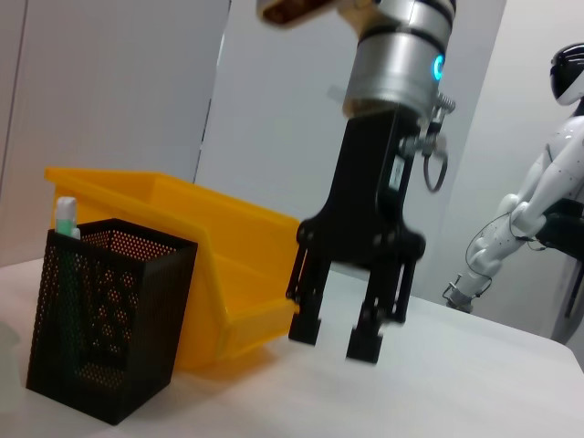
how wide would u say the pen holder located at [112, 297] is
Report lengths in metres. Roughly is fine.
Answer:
about 0.10 m
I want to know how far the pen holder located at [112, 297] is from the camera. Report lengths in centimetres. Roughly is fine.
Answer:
about 34 cm
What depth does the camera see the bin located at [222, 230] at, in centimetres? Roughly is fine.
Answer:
about 55 cm
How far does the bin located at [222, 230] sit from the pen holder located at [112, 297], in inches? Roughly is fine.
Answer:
about 8 in
